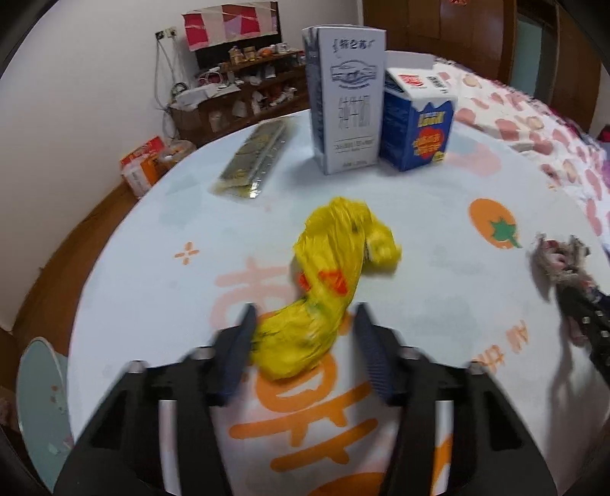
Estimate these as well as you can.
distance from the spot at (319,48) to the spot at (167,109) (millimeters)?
1901 mm
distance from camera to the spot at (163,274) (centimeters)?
About 15 cm from the camera.
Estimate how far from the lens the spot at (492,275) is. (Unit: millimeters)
Maybe 125 mm.
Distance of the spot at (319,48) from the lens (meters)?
Approximately 0.11 m.
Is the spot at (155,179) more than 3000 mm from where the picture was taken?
No.
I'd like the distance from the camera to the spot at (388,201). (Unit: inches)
7 in.
